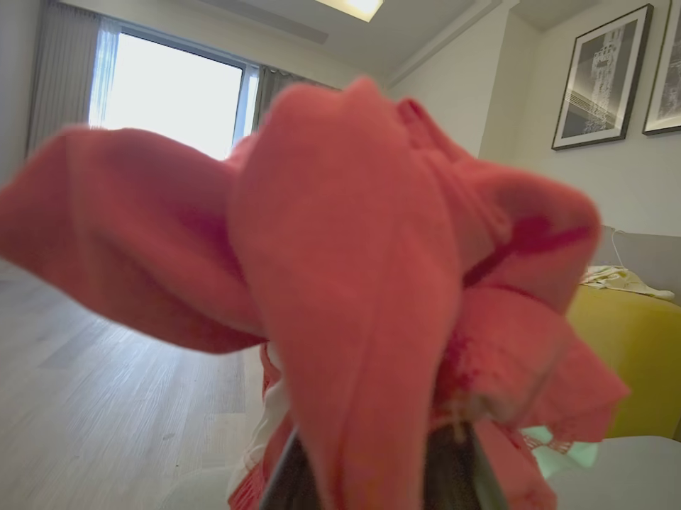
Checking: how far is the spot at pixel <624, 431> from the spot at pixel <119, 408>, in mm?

About 1491 mm.

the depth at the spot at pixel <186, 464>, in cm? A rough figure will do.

Roughly 99 cm from the viewpoint.

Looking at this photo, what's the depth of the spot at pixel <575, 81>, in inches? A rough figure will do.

It's 78 in away.

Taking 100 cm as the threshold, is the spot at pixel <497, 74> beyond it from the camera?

yes

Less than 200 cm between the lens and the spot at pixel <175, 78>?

no

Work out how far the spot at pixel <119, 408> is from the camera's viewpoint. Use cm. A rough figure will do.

The spot at pixel <119, 408> sits about 121 cm away.

